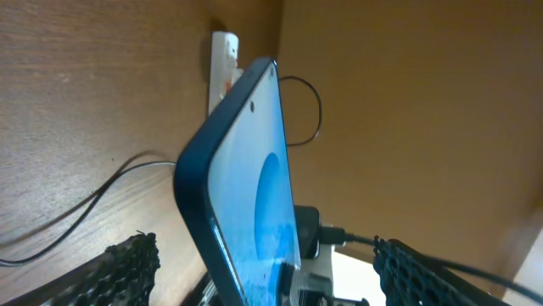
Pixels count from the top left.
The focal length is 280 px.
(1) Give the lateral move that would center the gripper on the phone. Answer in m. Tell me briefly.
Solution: About 0.009 metres to the left.
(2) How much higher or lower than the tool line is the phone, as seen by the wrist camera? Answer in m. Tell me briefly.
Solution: You need 0.033 metres up.
